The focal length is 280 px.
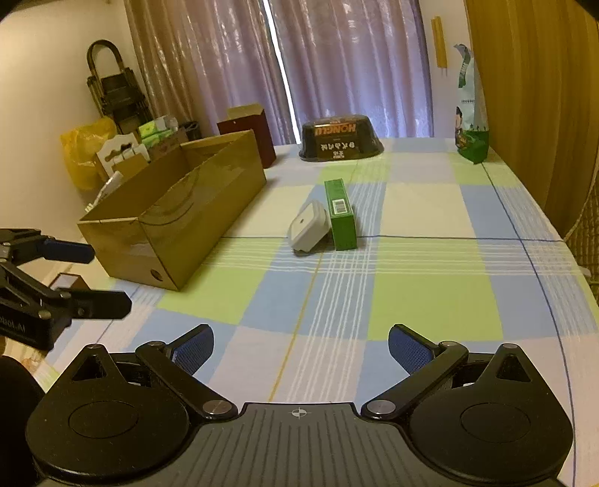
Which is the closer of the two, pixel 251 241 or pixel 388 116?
pixel 251 241

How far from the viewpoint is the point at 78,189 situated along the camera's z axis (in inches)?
51.15

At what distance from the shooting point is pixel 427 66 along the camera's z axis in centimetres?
108.3

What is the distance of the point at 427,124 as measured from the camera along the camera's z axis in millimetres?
1315

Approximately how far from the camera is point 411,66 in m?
1.127

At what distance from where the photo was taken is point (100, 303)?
14.2 centimetres

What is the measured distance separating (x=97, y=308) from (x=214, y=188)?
33.9cm

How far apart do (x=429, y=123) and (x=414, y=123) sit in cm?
8.8

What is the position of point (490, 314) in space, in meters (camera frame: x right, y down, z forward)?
(0.208, 0.060, 0.248)

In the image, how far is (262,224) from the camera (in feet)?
1.579

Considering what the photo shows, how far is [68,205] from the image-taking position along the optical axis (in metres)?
1.253

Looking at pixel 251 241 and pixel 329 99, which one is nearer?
pixel 251 241

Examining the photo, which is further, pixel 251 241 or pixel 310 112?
pixel 310 112

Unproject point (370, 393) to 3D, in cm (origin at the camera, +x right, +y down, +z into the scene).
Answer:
(6.4, 11.9, 22.3)

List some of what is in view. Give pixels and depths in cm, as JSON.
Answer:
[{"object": "tall green snack bag", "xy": [469, 109], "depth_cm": 44.9}, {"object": "open cardboard box", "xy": [175, 209], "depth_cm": 36.3}, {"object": "black upturned tub", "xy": [340, 138], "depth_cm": 60.9}, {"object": "green carton", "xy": [340, 213], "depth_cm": 35.6}]

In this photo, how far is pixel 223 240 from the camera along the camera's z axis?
47.1 centimetres

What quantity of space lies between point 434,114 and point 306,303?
4.650 ft

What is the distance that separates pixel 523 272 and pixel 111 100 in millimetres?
2226
